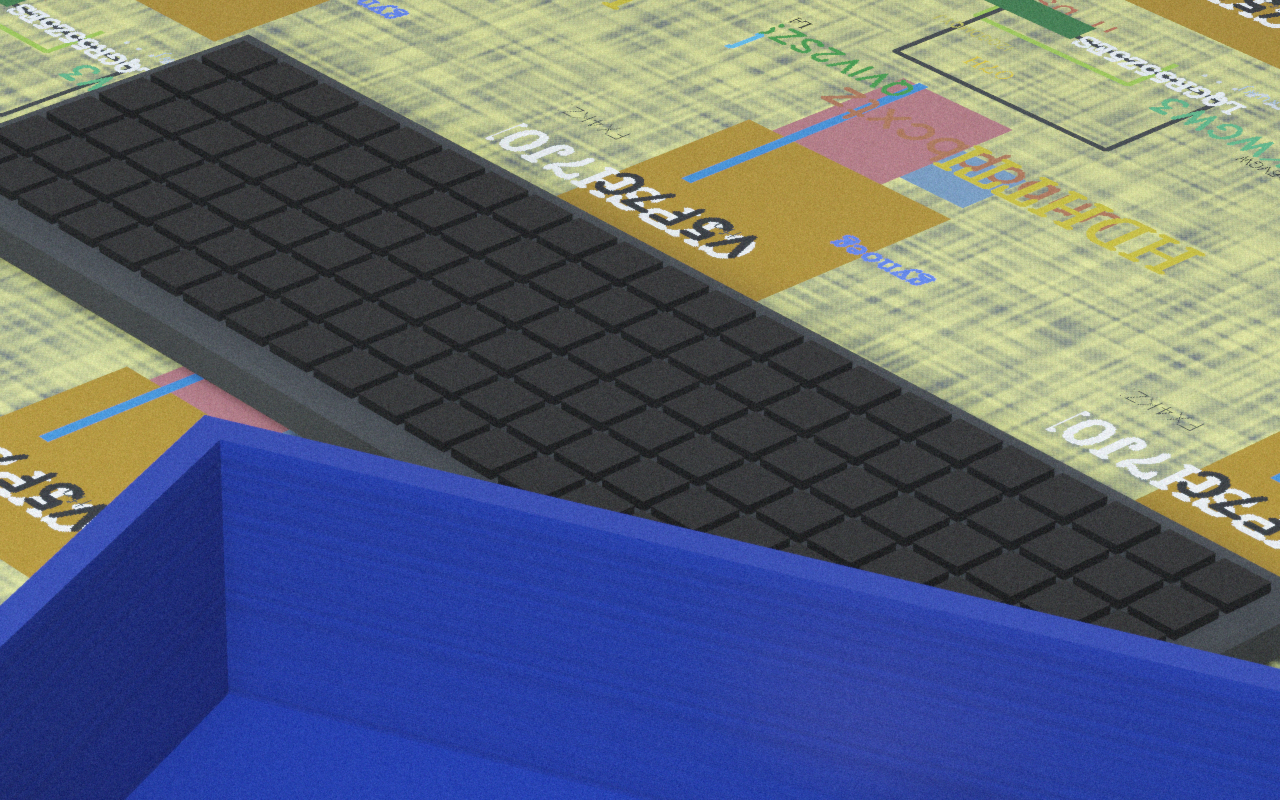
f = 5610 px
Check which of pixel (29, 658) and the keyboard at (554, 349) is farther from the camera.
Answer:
The keyboard at (554, 349)
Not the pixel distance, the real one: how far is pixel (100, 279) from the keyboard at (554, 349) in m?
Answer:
0.13 m
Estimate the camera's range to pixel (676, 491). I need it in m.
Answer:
1.45 m
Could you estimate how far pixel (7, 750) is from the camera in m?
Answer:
1.28 m
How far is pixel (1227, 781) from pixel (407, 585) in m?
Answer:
0.21 m
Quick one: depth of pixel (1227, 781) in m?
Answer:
1.27 m
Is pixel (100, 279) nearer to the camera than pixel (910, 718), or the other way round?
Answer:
Pixel (910, 718)
